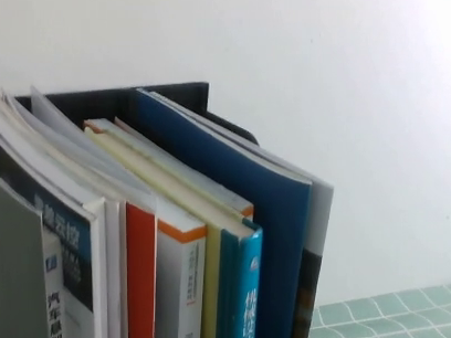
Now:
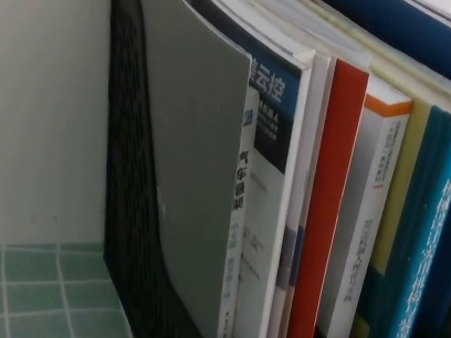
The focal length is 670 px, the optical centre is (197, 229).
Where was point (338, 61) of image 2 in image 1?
[127, 204]
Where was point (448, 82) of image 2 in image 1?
[239, 200]
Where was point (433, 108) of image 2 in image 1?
[223, 232]
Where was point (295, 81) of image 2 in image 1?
[86, 230]
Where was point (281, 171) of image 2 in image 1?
[90, 309]
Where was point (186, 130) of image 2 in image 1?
[1, 273]
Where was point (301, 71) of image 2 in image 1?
[89, 221]
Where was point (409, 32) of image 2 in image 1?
[205, 154]
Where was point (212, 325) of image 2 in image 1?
out of view
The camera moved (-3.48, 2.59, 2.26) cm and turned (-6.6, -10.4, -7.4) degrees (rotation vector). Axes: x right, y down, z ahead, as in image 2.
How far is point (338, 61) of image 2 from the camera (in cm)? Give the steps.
Same point in image 1: (127, 204)
Lens distortion: small
With the camera's turn undone = (127, 204) rotated by (6.6, 10.4, 7.4) degrees = (258, 125)
Disparity in x = 258 - 338 = -80 px
Pixels from centre = 258 - 197 = 61 px
Depth = (focal length · move right - pixels from centre · move ahead) / disparity = (670 · (-3.48) - 61 · 2.26) / (-80) = (-2331.6 - 137.86) / (-80) = -2469.46 / (-80) = 30.9 cm
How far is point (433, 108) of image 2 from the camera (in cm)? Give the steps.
Same point in image 1: (223, 232)
Lens distortion: small
With the camera's turn undone = (223, 232) rotated by (6.6, 10.4, 7.4) degrees = (352, 165)
Disparity in x = 352 - 433 = -81 px
Pixels from centre = 352 - 197 = 155 px
Depth = (focal length · move right - pixels from centre · move ahead) / disparity = (670 · (-3.48) - 155 · 2.26) / (-81) = (-2331.6 - 350.3) / (-81) = -2681.9 / (-81) = 33.1 cm
